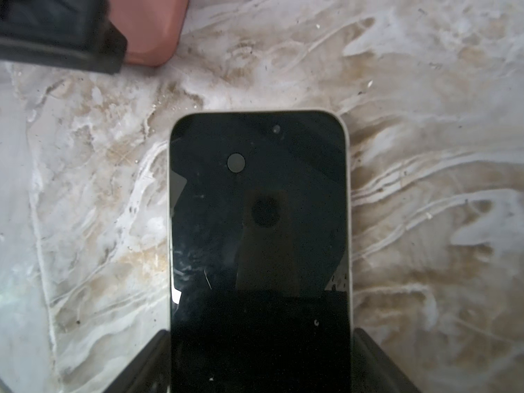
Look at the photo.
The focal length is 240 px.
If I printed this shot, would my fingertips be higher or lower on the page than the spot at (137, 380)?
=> higher
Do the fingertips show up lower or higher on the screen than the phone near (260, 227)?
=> lower
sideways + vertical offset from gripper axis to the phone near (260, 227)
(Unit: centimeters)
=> 0.1 right; 4.0 up
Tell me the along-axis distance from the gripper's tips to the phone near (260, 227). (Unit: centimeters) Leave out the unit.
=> 1.7
